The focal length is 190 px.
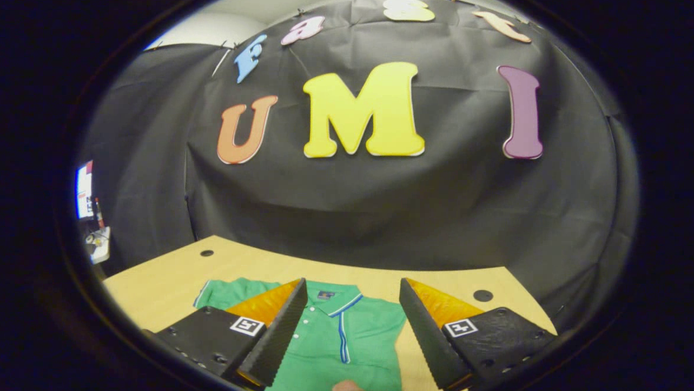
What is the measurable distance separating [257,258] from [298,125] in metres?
0.500

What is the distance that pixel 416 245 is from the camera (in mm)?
485

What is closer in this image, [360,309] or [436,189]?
[360,309]

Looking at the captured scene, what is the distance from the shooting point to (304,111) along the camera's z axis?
522mm

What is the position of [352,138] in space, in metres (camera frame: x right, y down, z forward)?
(0.014, -0.171, 0.476)

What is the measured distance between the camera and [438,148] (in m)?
0.398

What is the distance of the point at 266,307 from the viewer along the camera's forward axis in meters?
0.092

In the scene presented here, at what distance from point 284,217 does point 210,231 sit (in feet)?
1.735

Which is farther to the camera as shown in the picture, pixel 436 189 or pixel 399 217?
pixel 399 217

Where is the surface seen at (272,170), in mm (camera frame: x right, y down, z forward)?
(-241, -91, 571)

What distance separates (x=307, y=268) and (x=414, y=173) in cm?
42.2

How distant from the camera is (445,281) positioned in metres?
0.404

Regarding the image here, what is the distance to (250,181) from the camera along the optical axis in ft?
1.970

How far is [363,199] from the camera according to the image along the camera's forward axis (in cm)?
49.4

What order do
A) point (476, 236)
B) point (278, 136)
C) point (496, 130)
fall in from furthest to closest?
point (278, 136) > point (476, 236) > point (496, 130)

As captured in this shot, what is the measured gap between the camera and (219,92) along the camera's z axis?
0.657m

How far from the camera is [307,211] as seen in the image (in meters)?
0.553

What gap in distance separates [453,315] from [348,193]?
44.4cm

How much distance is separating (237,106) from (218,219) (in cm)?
57.4

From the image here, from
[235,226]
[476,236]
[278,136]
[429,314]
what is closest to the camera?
[429,314]

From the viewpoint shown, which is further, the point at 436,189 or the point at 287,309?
the point at 436,189

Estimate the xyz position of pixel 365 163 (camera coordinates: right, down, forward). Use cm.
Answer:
(4.7, -9.3, 47.7)

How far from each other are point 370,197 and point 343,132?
0.692 feet
